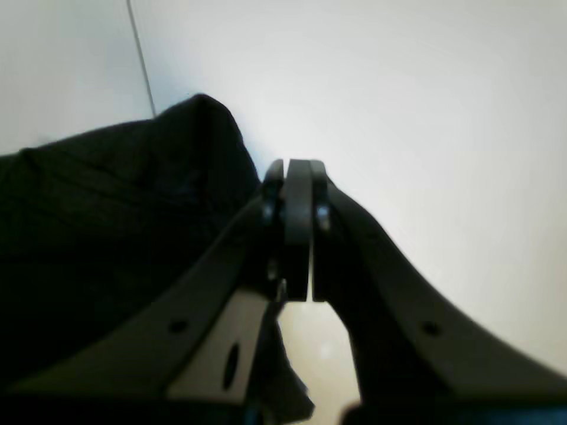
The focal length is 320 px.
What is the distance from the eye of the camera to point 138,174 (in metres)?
0.182

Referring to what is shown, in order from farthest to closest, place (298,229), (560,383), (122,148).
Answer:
(122,148), (298,229), (560,383)

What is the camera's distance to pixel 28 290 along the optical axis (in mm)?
186

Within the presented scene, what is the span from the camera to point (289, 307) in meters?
0.205

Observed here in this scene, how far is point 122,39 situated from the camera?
209 mm

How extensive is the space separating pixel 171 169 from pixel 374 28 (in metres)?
0.153

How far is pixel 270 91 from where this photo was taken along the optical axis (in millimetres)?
205

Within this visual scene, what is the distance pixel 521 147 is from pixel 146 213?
0.235 metres

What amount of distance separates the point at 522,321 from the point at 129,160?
26.0cm

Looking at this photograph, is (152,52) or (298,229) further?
(152,52)

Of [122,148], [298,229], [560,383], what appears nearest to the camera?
[560,383]

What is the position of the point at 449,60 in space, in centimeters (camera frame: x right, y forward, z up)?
(10.7, 20.2, 9.8)

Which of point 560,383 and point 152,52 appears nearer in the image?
point 560,383

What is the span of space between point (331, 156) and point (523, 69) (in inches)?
5.47

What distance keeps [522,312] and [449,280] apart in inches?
2.11

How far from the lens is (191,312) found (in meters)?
0.062

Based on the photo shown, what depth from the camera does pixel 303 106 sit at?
204 millimetres

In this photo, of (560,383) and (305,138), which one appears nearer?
(560,383)

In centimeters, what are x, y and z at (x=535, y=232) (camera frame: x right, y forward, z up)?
(16.5, 20.1, -1.3)

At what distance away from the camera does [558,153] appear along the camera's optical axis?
20.0cm

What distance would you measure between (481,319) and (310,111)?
6.80 inches

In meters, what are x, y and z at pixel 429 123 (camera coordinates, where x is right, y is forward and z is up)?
(0.094, 0.202, 0.057)

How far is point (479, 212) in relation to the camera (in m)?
0.202
